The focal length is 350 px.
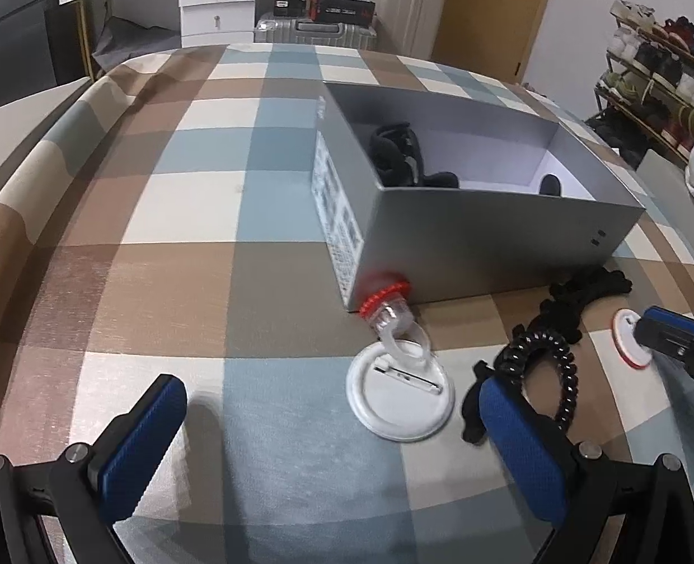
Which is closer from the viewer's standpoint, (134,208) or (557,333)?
(557,333)

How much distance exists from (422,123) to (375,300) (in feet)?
0.392

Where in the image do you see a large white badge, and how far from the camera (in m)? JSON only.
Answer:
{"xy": [399, 392], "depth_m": 0.127}

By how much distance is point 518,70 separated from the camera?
1845 mm

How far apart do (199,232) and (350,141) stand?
9.2cm

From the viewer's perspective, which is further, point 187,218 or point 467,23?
point 467,23

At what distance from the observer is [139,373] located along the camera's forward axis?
114 mm

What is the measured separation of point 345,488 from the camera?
103 millimetres

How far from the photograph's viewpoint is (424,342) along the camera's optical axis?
0.142 m

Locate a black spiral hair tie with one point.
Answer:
(544, 375)

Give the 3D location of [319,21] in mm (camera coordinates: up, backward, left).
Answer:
(989, -1032, 93)

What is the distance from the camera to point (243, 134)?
0.758 ft

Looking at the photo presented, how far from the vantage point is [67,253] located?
0.461 feet

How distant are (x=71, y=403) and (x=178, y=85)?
1.066ft

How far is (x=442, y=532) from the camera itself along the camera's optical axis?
0.312 ft

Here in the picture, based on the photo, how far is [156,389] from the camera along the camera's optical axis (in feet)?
0.303

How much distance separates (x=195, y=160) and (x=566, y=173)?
261mm

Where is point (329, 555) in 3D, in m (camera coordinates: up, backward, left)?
(-0.089, -0.087, 0.005)

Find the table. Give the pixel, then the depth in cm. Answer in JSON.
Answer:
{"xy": [198, 213], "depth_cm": 17.2}

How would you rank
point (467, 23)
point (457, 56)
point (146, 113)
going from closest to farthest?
1. point (146, 113)
2. point (467, 23)
3. point (457, 56)
